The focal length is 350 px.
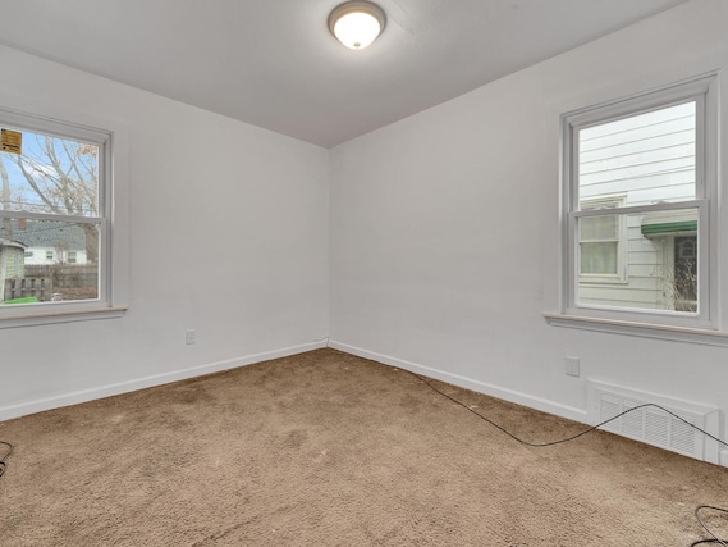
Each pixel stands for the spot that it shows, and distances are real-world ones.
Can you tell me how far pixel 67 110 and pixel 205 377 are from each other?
2350mm

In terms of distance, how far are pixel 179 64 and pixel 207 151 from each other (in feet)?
2.80

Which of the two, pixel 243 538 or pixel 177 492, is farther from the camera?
pixel 177 492

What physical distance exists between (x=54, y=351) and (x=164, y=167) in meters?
1.65

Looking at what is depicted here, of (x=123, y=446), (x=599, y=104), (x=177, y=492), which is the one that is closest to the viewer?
(x=177, y=492)

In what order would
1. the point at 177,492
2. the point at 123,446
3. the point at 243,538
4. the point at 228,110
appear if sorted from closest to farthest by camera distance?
the point at 243,538 → the point at 177,492 → the point at 123,446 → the point at 228,110

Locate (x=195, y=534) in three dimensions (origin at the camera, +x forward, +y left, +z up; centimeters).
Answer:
(133, 67, -102)

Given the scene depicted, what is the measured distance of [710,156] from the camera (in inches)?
77.6

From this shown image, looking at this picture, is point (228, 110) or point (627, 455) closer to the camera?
point (627, 455)

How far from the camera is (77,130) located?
8.26ft

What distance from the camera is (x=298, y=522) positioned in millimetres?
1422

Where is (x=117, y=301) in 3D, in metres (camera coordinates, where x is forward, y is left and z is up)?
(2.67, 1.97, -0.22)

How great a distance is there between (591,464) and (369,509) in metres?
1.25

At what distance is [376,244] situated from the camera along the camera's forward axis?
3.70 meters

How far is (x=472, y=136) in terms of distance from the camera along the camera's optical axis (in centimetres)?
291

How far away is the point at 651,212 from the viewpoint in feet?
7.20

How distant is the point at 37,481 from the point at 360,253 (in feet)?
9.86

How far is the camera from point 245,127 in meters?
3.46

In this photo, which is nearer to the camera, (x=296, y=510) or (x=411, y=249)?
(x=296, y=510)

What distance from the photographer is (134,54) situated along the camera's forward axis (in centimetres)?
231

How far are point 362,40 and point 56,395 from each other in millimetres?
3187

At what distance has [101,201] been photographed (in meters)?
2.68

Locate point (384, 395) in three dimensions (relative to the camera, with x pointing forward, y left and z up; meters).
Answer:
(2.81, -0.16, -0.98)
